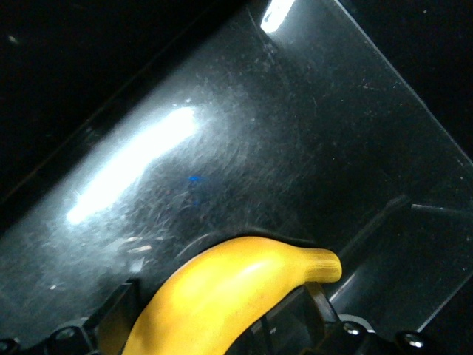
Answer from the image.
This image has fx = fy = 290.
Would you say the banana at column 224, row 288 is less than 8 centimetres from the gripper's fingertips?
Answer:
Yes
